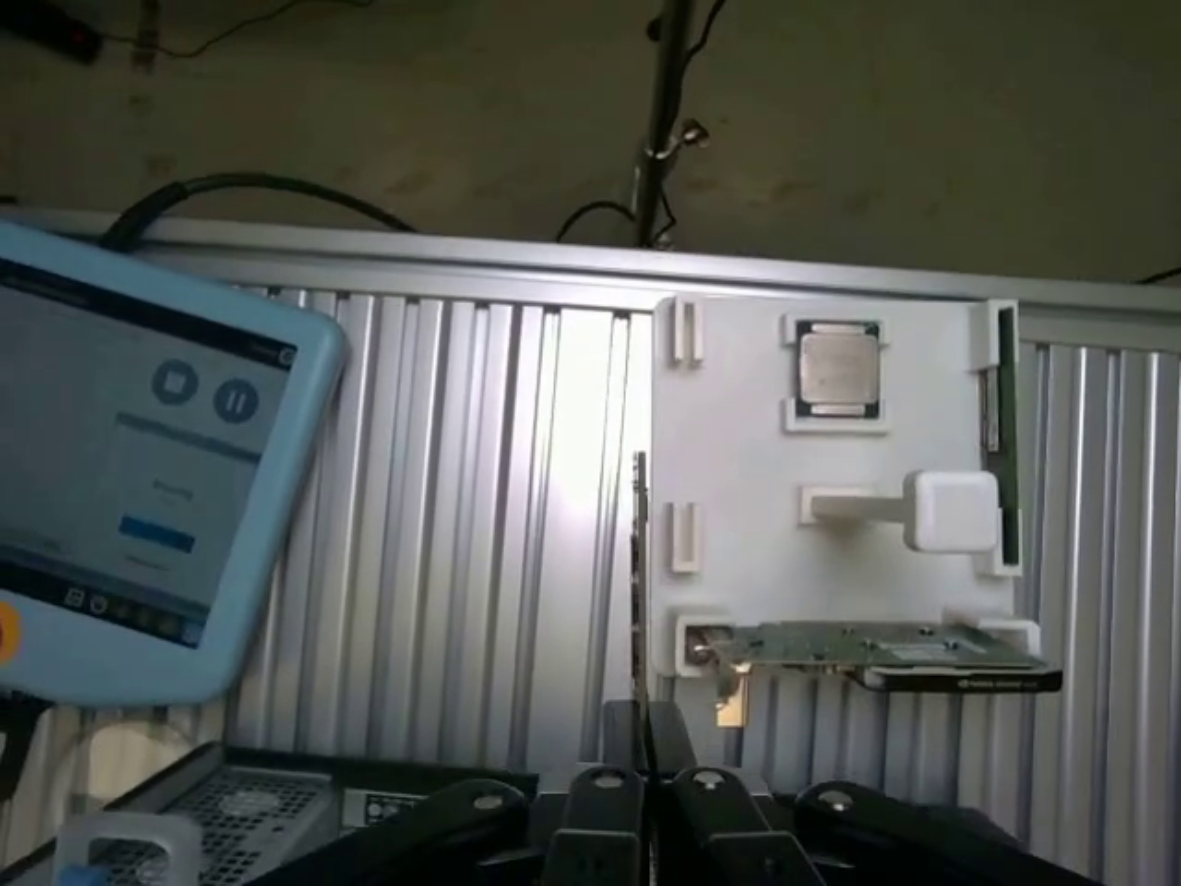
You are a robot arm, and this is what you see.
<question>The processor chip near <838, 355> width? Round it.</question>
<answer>Around 4cm across.</answer>
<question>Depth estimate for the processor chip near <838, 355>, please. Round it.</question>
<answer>Its depth is about 39cm.</answer>
